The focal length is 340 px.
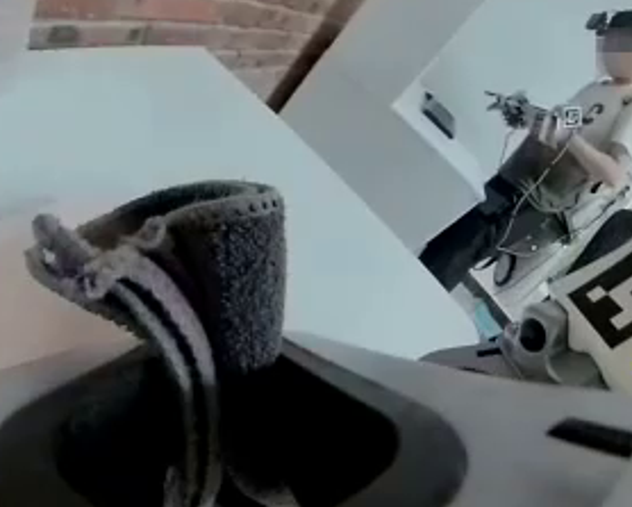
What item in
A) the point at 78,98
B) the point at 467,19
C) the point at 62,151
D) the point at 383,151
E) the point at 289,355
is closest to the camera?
the point at 289,355

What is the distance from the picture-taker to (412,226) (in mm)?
1081

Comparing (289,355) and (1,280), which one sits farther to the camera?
(1,280)

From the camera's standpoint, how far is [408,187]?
1020mm

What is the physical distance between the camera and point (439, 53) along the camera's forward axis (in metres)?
0.805

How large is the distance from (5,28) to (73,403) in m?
0.268

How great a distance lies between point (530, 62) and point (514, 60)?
81 mm

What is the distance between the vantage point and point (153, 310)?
0.248 ft

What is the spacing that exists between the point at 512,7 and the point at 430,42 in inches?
43.10

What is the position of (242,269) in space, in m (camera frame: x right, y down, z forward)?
(-0.018, 0.004, 0.083)

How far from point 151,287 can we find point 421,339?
38.6cm

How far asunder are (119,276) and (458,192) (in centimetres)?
103.6

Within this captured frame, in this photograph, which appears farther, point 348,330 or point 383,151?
point 383,151

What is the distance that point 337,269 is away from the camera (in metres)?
0.376

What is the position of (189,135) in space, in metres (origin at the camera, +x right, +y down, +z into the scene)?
(-0.130, -0.123, 0.329)

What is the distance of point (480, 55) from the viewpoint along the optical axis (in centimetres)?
153.6

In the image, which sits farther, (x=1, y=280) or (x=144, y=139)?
(x=144, y=139)

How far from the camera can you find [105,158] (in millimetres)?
244

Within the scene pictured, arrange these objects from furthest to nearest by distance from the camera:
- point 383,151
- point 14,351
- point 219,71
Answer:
point 383,151
point 219,71
point 14,351

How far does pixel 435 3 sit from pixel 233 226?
958 mm

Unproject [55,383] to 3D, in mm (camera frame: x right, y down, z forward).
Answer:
(-58, 34, 66)

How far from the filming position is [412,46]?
0.814 metres

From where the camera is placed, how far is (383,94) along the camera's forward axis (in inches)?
35.47
